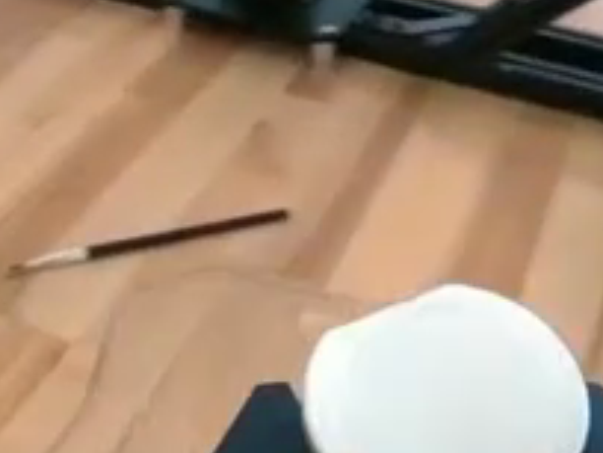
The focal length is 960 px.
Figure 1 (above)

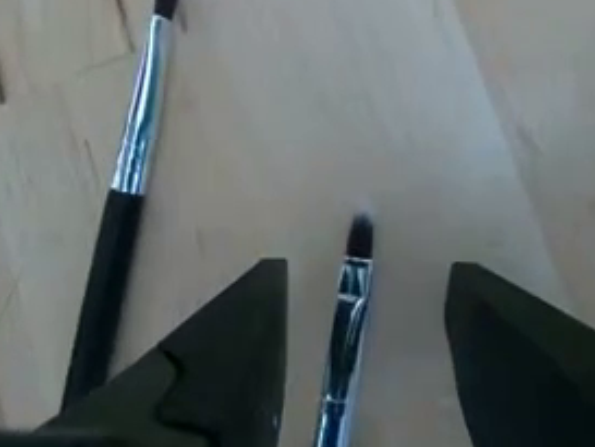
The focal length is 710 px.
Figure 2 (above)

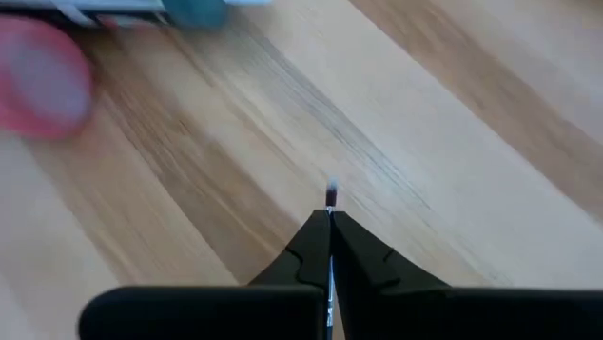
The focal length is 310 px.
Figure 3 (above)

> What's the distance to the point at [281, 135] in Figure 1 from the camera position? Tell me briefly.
Depth: 22 inches.
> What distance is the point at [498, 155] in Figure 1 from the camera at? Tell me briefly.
22 inches.
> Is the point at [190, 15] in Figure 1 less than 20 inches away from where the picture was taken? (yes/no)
no
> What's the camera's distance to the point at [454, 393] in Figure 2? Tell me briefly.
Maybe 4 inches.
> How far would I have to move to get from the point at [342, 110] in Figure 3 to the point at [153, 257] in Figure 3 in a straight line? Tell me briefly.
Just about 4 inches.
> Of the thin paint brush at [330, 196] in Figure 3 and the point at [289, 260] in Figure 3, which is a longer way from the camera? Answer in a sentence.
The farther one is the thin paint brush at [330, 196] in Figure 3.
